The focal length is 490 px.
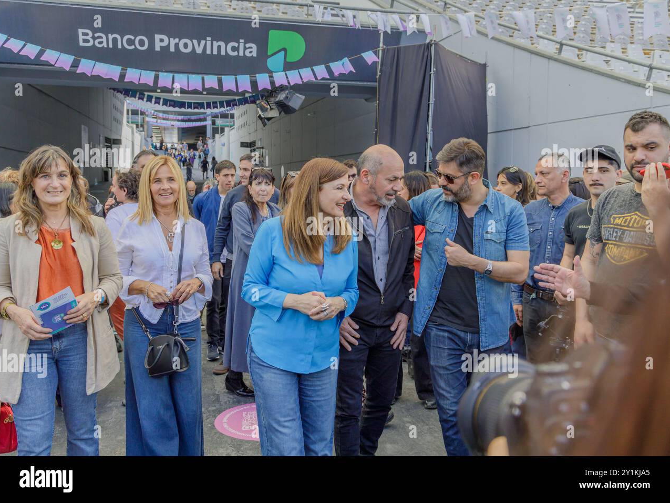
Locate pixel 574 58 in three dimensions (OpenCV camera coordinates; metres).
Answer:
(3.89, -3.14, 7.95)

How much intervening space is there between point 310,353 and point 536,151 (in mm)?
7512

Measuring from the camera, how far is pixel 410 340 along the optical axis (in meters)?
4.86

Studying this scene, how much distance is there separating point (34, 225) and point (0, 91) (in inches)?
472

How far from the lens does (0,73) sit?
8755 millimetres

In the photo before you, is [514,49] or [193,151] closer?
[514,49]

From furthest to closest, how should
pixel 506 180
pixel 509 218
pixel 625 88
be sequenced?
1. pixel 625 88
2. pixel 506 180
3. pixel 509 218

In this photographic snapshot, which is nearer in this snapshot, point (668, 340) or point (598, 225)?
point (668, 340)

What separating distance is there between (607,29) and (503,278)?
508cm

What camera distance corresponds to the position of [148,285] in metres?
2.98

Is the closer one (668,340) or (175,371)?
(668,340)

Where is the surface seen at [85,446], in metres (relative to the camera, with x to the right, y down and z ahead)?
(-1.43, 1.12, 2.80)

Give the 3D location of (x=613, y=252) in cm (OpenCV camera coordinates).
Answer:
(124, 0, 217)

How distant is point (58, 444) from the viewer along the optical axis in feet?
12.3

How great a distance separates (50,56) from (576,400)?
991 centimetres

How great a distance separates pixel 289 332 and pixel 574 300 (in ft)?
4.65

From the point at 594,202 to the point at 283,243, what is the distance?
8.40 feet

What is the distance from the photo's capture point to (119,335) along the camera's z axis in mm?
5280

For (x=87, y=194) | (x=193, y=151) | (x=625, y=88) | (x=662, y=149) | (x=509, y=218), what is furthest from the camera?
(x=193, y=151)

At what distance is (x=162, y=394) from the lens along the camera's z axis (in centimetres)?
304

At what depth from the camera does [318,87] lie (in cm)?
1038

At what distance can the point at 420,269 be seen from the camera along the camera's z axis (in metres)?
3.31

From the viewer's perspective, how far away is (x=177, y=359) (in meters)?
2.95
